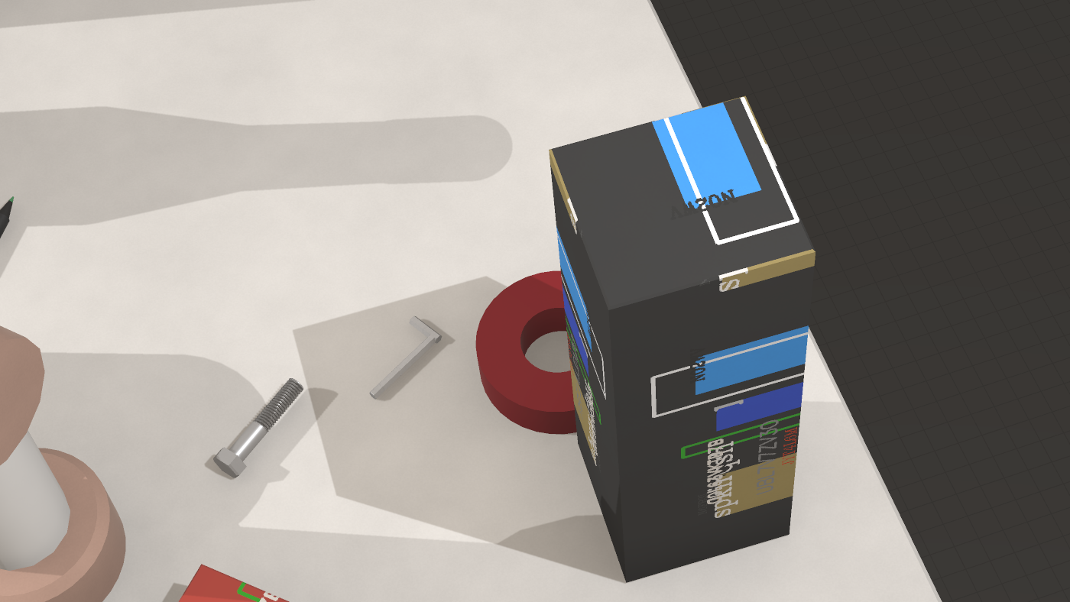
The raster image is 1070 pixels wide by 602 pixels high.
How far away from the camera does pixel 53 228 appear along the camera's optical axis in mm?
916

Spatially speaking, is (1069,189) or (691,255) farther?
(1069,189)

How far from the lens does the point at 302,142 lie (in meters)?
0.93

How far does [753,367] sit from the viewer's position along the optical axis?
0.69 metres

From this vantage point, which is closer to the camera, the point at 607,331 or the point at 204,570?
the point at 607,331

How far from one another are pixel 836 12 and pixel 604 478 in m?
1.11

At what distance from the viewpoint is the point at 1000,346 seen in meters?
1.61

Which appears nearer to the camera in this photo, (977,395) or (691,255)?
(691,255)

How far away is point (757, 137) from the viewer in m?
0.66

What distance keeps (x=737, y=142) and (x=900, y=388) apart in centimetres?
96.4

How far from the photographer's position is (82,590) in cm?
79.2

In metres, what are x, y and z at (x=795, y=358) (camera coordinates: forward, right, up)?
(0.690, 0.090, -0.020)

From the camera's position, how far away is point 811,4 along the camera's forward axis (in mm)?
1810

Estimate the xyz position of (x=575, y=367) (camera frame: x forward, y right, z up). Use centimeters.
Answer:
(76.8, 1.5, -2.5)

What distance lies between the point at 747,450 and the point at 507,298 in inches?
6.29

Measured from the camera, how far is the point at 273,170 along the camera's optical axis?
92.5 centimetres

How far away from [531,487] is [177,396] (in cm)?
16.0

